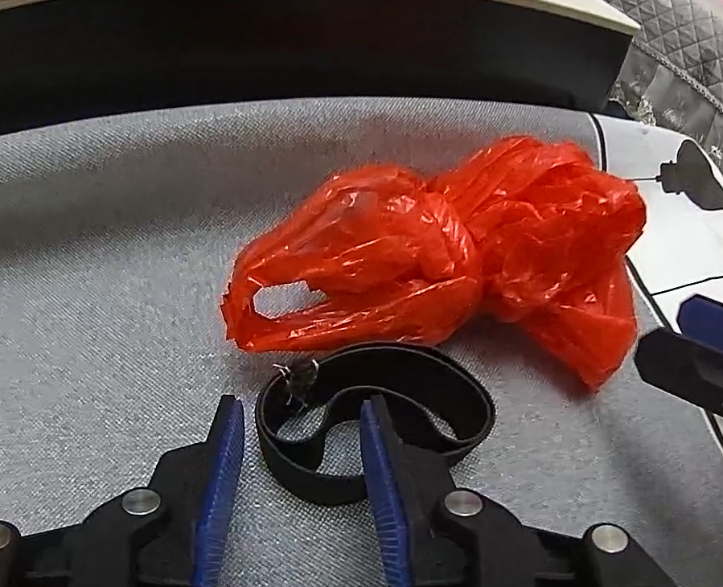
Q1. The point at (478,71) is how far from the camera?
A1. 202 mm

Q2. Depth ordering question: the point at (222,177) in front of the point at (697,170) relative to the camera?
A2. Yes

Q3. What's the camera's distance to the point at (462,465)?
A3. 148 mm

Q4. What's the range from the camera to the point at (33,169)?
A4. 144 mm

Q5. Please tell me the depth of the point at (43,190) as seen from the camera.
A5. 151 mm

